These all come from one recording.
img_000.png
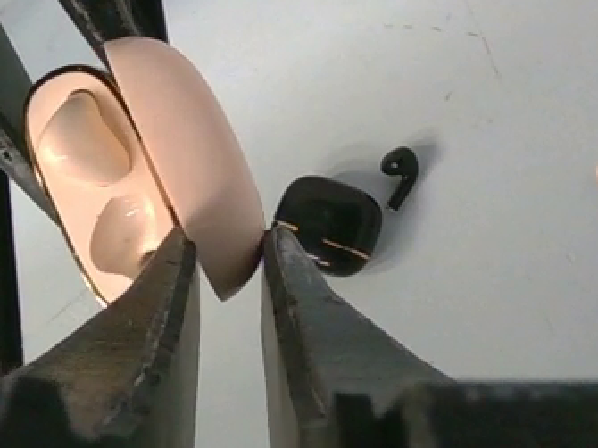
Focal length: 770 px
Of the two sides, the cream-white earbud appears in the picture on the left.
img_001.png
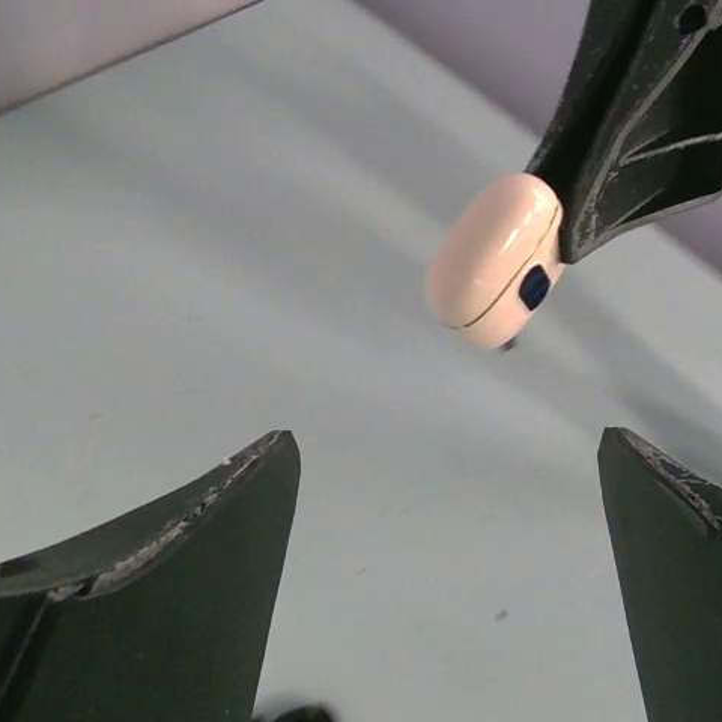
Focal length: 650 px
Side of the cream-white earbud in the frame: right.
